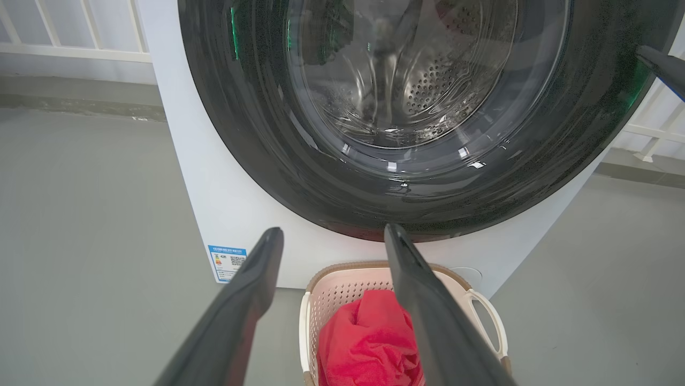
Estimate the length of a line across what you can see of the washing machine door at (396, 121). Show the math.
Real size ≈ 43.8 cm
Edges: (212, 121), (626, 121)
Size in the image = 626 - 212 = 414 px
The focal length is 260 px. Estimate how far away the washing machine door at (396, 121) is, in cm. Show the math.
Depth = focal length × real size / size in the image = 260 × 43.8 / 414 = 27.5 cm
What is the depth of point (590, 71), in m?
0.24
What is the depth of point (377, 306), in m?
0.40
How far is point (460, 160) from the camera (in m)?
0.35
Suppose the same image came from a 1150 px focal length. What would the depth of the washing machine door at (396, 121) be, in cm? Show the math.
Depth = focal length × real size / size in the image = 1150 × 43.8 / 414 = 121.7 cm
